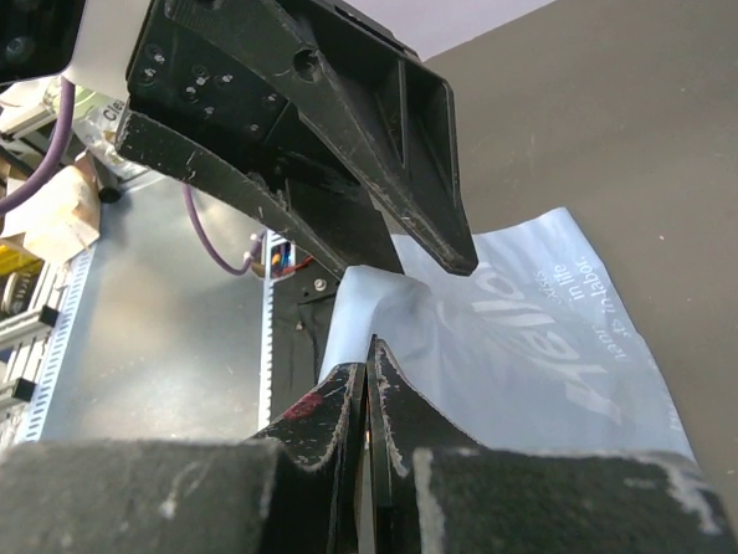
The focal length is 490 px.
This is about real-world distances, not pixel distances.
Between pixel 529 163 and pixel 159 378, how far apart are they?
0.50 metres

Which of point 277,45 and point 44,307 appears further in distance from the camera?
point 44,307

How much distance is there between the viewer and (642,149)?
1.559 ft

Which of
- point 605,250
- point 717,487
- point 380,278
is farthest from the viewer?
point 605,250

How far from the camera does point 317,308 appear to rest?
0.54 m

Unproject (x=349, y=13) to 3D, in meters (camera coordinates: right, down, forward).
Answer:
(-0.007, -0.091, 0.168)

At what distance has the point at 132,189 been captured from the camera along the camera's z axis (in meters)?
0.86

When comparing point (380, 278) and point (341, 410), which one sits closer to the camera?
point (341, 410)

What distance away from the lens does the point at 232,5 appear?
0.14 meters

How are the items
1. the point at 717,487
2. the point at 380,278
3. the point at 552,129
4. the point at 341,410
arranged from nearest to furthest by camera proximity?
the point at 341,410 < the point at 380,278 < the point at 717,487 < the point at 552,129

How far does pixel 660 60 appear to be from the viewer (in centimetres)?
52.3

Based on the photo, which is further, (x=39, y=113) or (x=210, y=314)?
(x=39, y=113)

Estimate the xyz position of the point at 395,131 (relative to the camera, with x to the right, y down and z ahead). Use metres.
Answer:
(0.009, -0.050, 0.169)

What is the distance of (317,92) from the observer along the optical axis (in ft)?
0.49

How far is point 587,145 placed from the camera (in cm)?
50.6

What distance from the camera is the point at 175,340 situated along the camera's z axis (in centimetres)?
61.3

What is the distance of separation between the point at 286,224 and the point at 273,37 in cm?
6.2

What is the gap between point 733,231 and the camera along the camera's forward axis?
397 millimetres

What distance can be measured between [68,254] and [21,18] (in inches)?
30.77

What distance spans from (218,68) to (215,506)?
16.5 cm

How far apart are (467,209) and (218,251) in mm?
348

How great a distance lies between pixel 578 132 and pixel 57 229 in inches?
30.23

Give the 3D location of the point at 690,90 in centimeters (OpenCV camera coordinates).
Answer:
(32.8, -19.1, 48.7)
